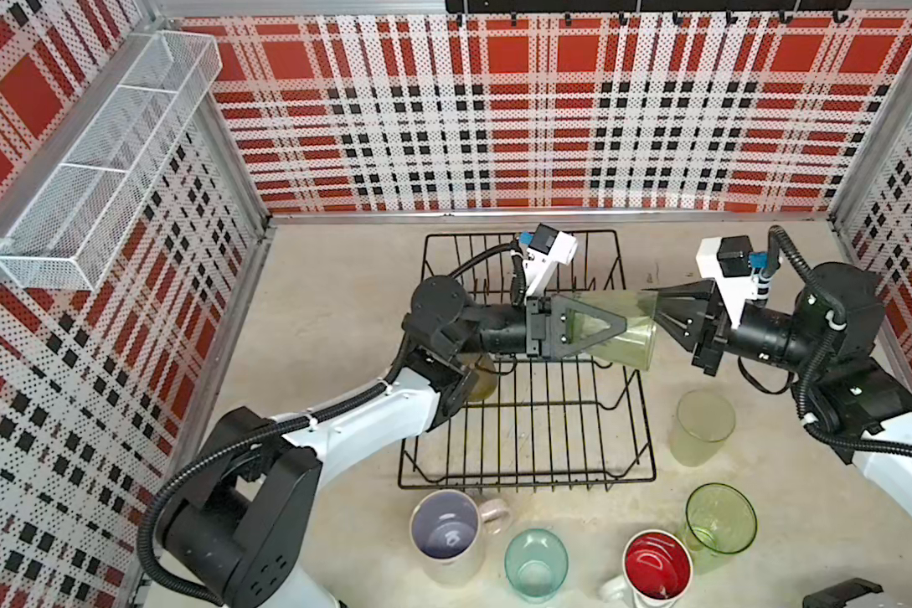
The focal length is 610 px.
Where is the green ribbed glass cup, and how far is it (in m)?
(641, 309), 0.682 m
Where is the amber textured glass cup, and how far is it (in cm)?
(483, 386), 94.1 cm
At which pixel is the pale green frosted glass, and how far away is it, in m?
(695, 438), 0.829 m
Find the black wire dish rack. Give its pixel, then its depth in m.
(580, 420), 0.929 m
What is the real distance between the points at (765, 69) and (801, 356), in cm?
62.2
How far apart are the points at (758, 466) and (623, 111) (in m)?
0.639
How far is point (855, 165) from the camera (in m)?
1.176
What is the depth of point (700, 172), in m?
1.225
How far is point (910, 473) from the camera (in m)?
0.498
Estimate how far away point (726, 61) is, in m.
1.027
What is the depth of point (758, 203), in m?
1.256
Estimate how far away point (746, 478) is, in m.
0.897
